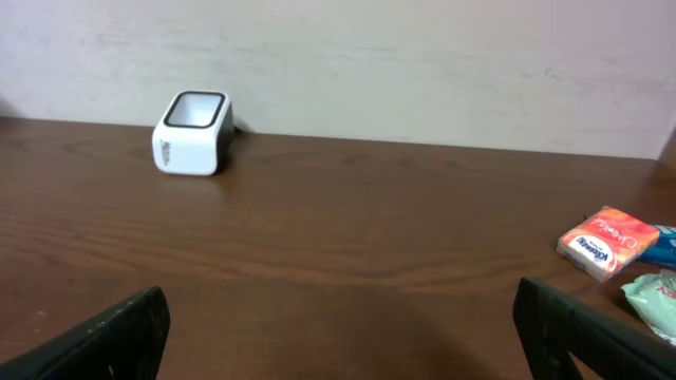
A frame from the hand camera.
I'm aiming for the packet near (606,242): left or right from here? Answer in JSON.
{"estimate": "right"}
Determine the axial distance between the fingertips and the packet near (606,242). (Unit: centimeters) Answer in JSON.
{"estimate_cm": 22}
